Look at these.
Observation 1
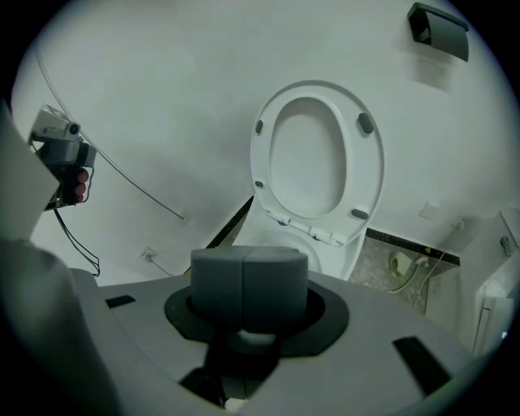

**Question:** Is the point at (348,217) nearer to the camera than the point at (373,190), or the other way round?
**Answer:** The point at (373,190)

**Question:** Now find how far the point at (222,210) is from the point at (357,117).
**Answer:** Roughly 97 cm

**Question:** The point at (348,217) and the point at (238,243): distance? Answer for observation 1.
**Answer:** Roughly 39 cm

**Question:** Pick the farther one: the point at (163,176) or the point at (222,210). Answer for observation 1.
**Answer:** The point at (222,210)

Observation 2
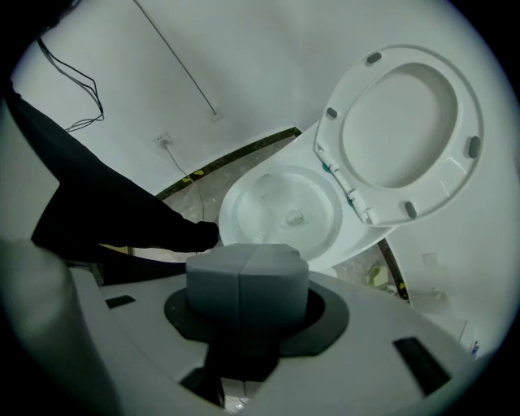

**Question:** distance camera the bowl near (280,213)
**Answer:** Roughly 55 cm

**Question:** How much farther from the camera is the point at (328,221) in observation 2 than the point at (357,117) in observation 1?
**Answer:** 25 cm

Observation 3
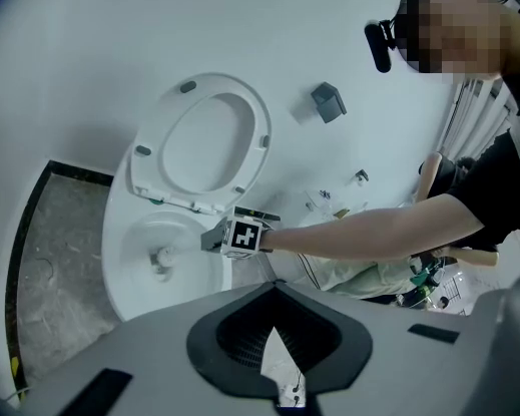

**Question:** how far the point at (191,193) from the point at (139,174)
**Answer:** Roughly 16 cm

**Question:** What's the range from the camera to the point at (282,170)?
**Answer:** Roughly 108 cm

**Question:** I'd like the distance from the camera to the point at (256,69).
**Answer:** Roughly 50 cm

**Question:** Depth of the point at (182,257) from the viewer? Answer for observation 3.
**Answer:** Roughly 57 cm

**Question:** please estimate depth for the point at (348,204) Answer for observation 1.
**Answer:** Roughly 25 cm

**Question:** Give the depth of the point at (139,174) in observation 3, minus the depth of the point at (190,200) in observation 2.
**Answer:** -50 cm

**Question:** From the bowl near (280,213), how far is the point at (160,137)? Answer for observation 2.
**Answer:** Roughly 77 cm

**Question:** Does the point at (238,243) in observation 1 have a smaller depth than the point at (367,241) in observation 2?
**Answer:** No

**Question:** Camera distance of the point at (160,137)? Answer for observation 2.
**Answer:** Roughly 52 cm

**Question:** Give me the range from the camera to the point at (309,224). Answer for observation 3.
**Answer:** Roughly 119 cm

